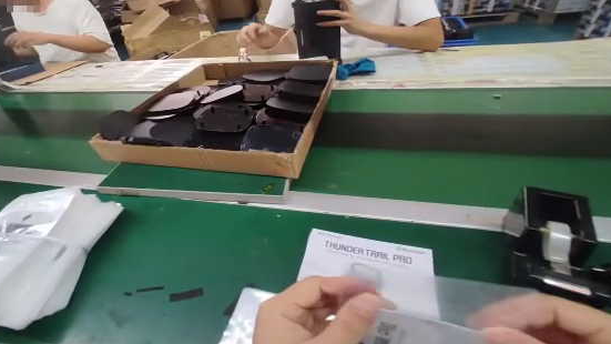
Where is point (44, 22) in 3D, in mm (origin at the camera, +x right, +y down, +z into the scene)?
(-1129, -843, 1223)

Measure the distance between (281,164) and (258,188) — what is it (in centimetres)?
5.7

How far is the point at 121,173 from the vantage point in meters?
0.54

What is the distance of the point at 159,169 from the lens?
0.53 metres

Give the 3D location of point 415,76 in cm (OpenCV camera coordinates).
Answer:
(24.8, -29.1, 80.7)

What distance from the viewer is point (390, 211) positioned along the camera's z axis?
0.47m

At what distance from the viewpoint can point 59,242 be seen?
0.39 metres

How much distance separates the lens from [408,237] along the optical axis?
43.4cm

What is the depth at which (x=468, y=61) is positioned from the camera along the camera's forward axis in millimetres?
862

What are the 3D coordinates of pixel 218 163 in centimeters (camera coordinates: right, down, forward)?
(-12.3, -1.6, 48.2)

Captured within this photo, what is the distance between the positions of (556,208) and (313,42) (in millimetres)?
669

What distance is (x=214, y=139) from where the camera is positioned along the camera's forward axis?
1.730 ft

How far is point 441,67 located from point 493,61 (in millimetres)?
118

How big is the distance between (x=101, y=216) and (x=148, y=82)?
648mm

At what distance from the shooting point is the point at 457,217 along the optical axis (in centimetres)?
46.0

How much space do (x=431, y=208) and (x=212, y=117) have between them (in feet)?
1.18

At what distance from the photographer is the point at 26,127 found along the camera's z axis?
42.61 inches
